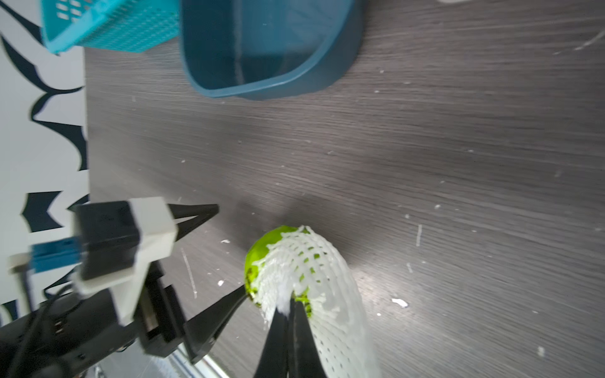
point (186, 133) behind point (330, 176) (depth) - 12.0 centimetres
distance camera to point (375, 265) - 18.7 centimetres
point (483, 225) distance from viewpoint - 14.5 centimetres
closest to lens, point (481, 313) or point (371, 330) - Point (481, 313)
viewer distance to point (175, 105) - 33.1 centimetres
point (371, 330) to point (330, 176) dist - 13.8 centimetres
point (375, 265) to point (481, 313) dist - 7.3 centimetres
